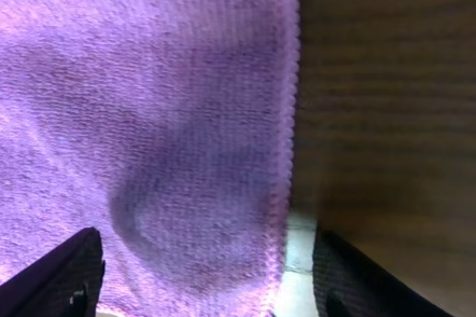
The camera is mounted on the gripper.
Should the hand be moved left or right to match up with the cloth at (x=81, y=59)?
left
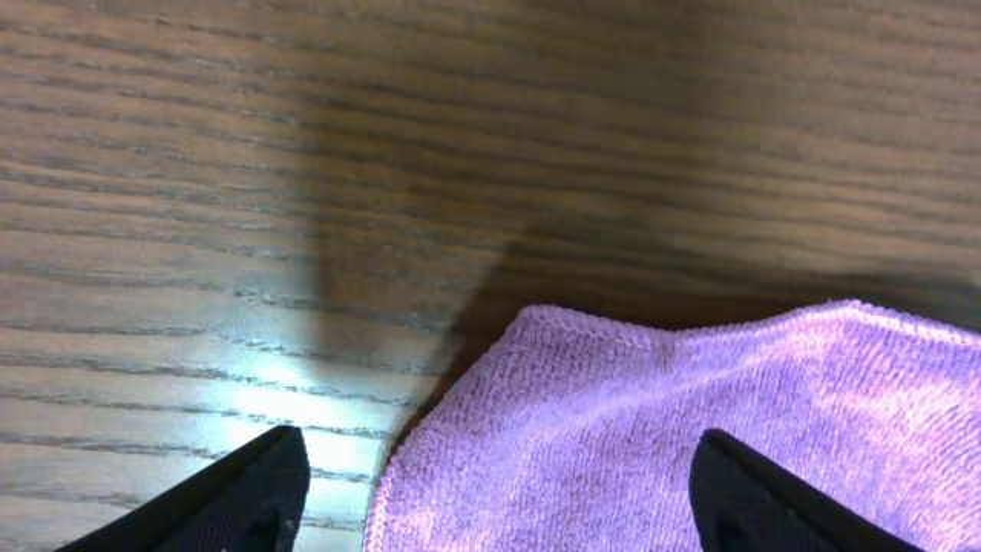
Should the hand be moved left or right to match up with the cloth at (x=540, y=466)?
right
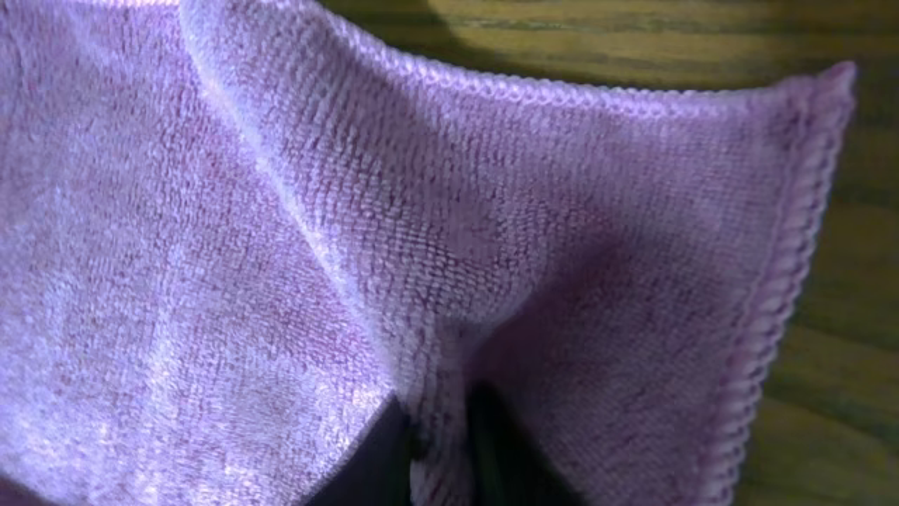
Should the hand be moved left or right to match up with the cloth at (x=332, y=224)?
left
